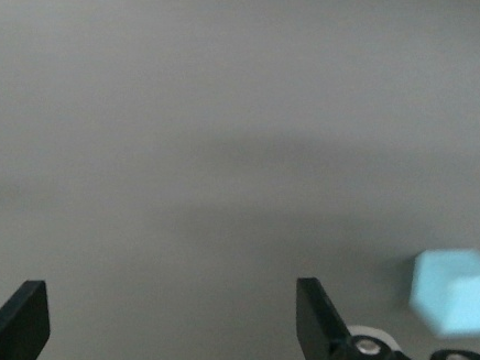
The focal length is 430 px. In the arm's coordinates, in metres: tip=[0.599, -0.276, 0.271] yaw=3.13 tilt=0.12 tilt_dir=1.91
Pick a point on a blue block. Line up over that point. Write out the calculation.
Blue block: pixel (459, 286)
Going straight down, the gripper lands at: (178, 152)
Gap right in the image ≈ 0.276 m
Gap up in the image ≈ -0.133 m
Image right, in the arm's axes = (cos(yaw), sin(yaw)) = (cos(3.13), sin(3.13)) = (-1.000, 0.012)
Image up, in the arm's axes = (-sin(yaw), cos(yaw)) = (-0.012, -1.000)
Move = gap right * image right + gap up * image up = 0.276 * (-1.000, 0.012) + (-0.133) * (-0.012, -1.000) = (-0.274, 0.136) m
New position = tip + move = (0.599, -0.276) + (-0.274, 0.136) = (0.325, -0.140) m
Distance to move = sqrt((-0.274)^2 + 0.136^2) = 0.306 m
Lined up already (within 0.02 m)? 0.306 >= 0.02, so no
